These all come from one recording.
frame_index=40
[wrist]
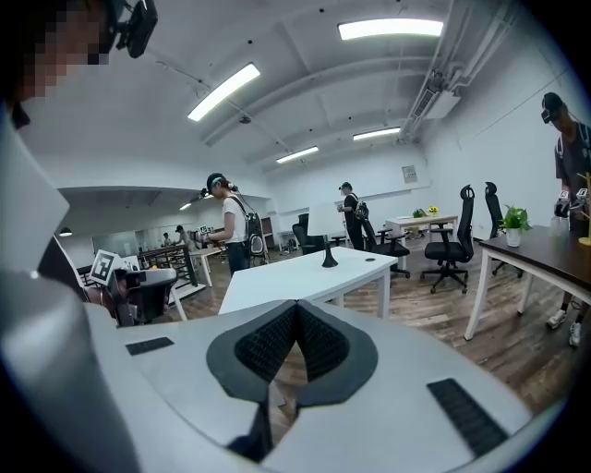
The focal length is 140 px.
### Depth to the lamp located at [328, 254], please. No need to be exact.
3 ft

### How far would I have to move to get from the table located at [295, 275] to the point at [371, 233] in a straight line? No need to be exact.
5 ft

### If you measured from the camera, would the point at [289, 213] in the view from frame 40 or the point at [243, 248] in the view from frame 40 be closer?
the point at [243, 248] in the view from frame 40

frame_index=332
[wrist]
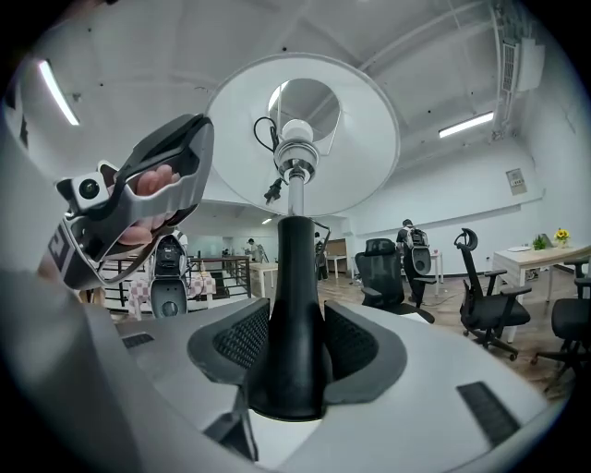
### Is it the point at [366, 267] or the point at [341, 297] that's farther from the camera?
the point at [341, 297]

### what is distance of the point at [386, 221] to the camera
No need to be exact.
13 ft

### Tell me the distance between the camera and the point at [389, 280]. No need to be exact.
4 ft

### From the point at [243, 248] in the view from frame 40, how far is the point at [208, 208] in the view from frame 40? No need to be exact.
18 ft

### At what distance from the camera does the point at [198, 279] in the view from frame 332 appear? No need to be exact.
5 ft

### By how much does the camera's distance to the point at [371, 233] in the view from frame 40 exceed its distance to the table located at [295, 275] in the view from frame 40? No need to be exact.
3 ft

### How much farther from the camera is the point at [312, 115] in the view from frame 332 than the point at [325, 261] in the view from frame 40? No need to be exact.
4 ft

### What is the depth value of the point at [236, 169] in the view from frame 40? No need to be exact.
13 ft

